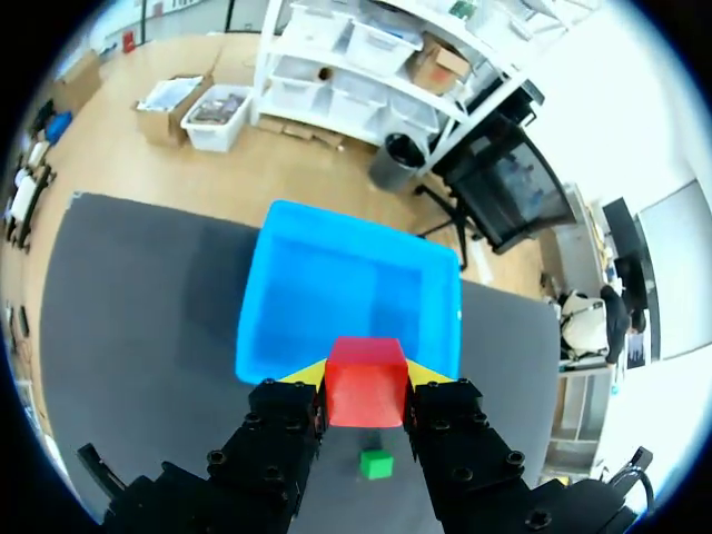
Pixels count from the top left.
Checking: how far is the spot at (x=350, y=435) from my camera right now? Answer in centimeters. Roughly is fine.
24 cm
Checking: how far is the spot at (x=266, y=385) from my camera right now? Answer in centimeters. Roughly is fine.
8 cm
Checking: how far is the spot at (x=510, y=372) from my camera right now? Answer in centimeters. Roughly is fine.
38 cm
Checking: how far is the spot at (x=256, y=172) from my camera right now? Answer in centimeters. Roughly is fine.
103 cm
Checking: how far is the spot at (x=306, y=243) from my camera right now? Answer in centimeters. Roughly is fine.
27 cm
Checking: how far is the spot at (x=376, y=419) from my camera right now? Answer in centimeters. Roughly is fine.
10 cm
